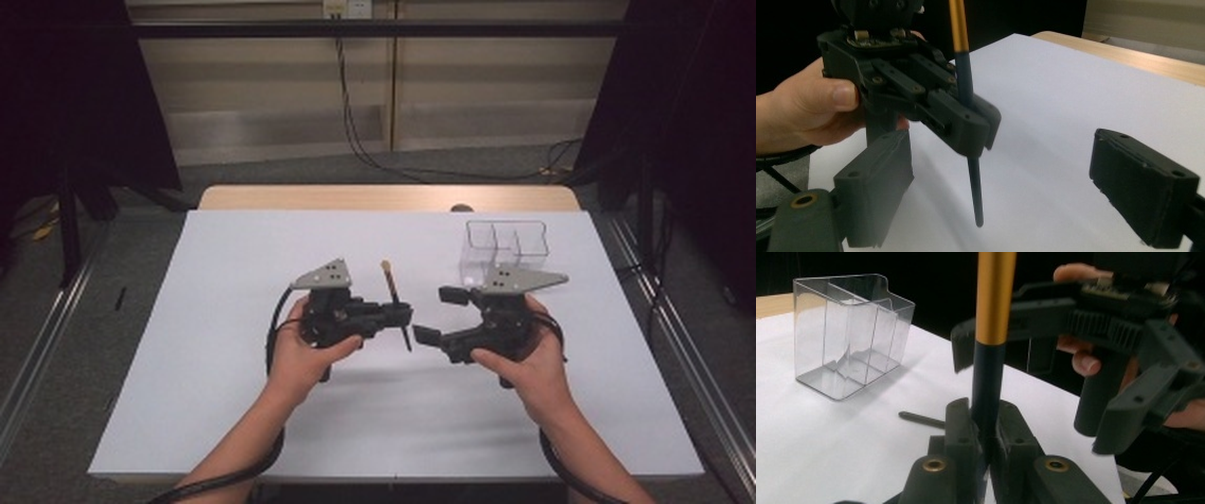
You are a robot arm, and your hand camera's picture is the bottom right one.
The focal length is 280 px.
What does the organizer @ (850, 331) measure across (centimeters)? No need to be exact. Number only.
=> 12
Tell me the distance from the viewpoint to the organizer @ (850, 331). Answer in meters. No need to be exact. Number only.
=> 0.24
